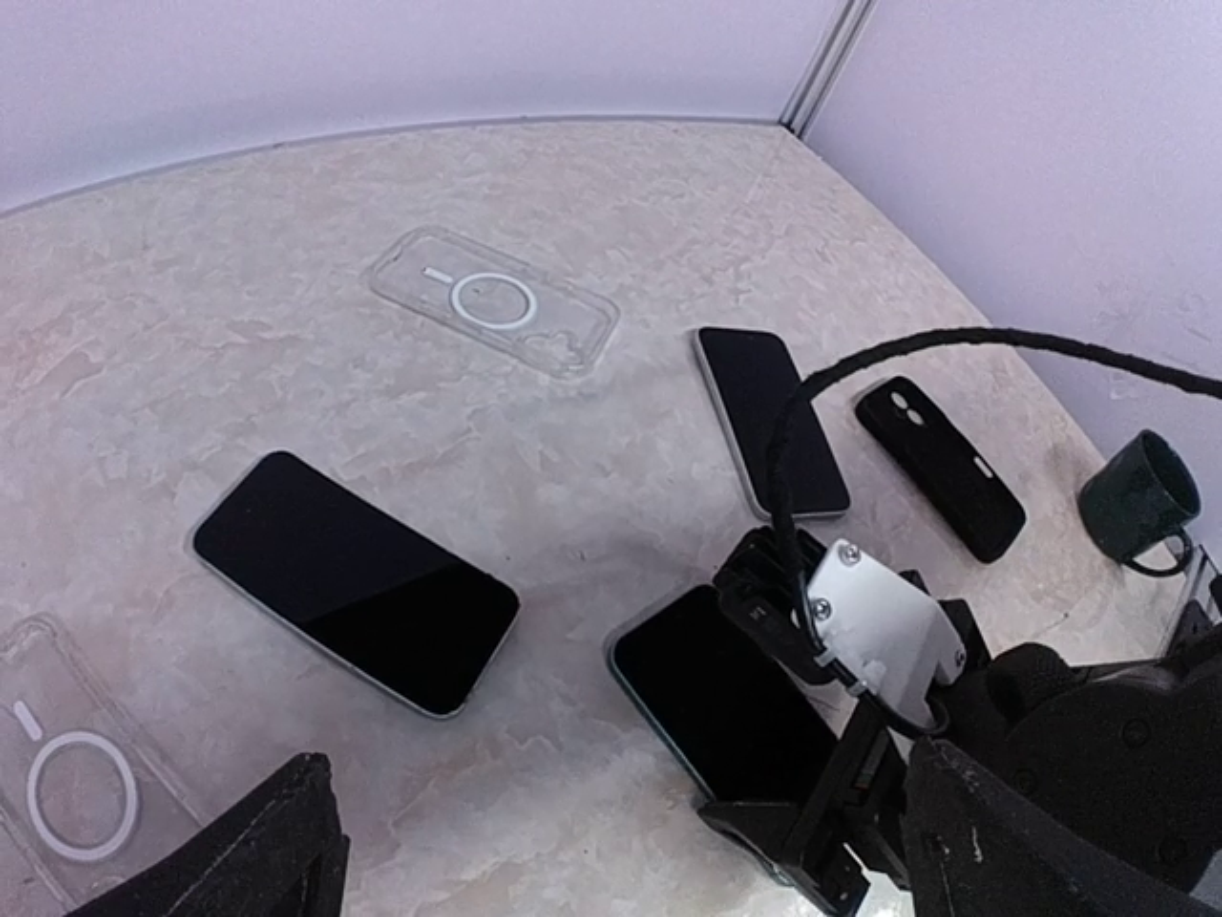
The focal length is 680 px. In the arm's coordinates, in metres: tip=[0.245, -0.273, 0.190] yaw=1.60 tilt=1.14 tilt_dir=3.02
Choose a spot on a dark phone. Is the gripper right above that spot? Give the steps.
Dark phone: pixel (718, 702)
Spot straight below the gripper: (482, 860)
Offset right in the picture ≈ 0.106 m
Offset up in the picture ≈ 0.076 m
Picture right, in the arm's axes = (cos(yaw), sin(yaw)) = (cos(1.60), sin(1.60)) = (-0.029, 1.000)
Picture up, in the arm's axes = (-sin(yaw), cos(yaw)) = (-1.000, -0.029)
Move = offset right × picture right + offset up × picture up = 0.106 × (-0.029, 1.000) + 0.076 × (-1.000, -0.029) = (-0.079, 0.104) m
Goal = tip + move = (0.245, -0.273) + (-0.079, 0.104) = (0.166, -0.169) m
Length of the move = √((-0.079)² + 0.104²) = 0.131 m
Lined up (within 0.02 m)? 0.131 ≥ 0.02, so no
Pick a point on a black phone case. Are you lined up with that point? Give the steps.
Black phone case: pixel (930, 449)
Spot straight below the gripper: (482, 860)
Offset right in the picture ≈ 0.296 m
Offset up in the picture ≈ 0.260 m
Picture right, in the arm's axes = (cos(yaw), sin(yaw)) = (cos(1.60), sin(1.60)) = (-0.029, 1.000)
Picture up, in the arm's axes = (-sin(yaw), cos(yaw)) = (-1.000, -0.029)
Move = offset right × picture right + offset up × picture up = 0.296 × (-0.029, 1.000) + 0.260 × (-1.000, -0.029) = (-0.269, 0.288) m
Goal = tip + move = (0.245, -0.273) + (-0.269, 0.288) = (-0.024, 0.015) m
Length of the move = √((-0.269)² + 0.288²) = 0.394 m
Lined up (within 0.02 m)? 0.394 ≥ 0.02, so no
